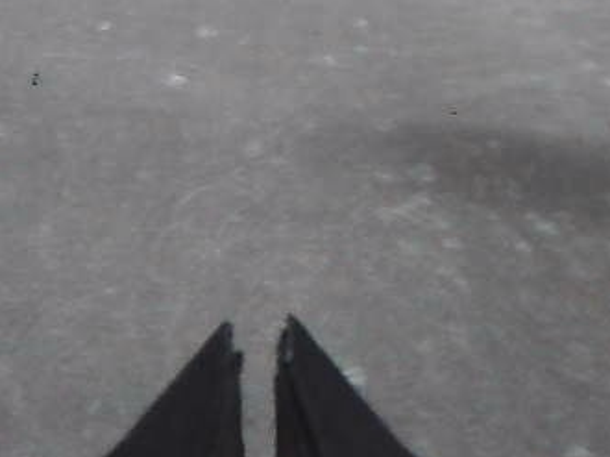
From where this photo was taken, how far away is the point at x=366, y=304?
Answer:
The camera is 33.8 centimeters from the point at x=366, y=304.
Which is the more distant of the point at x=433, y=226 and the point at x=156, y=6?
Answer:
The point at x=156, y=6 is more distant.
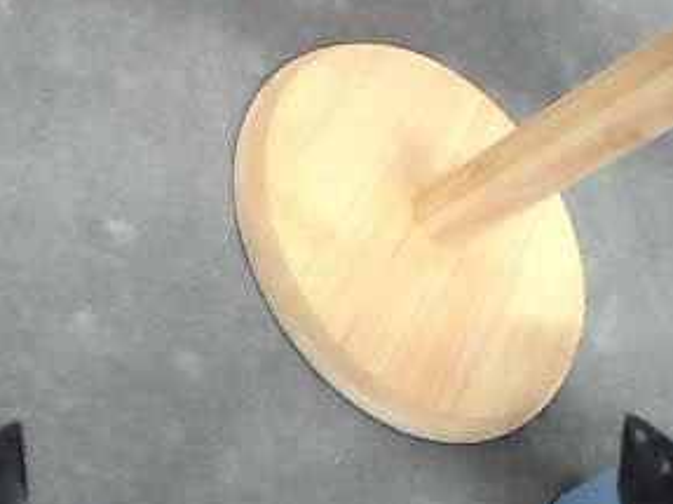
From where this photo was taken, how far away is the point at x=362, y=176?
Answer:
The camera is 37.0 centimeters from the point at x=362, y=176.
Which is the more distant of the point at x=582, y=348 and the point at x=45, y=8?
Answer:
The point at x=582, y=348 is more distant.
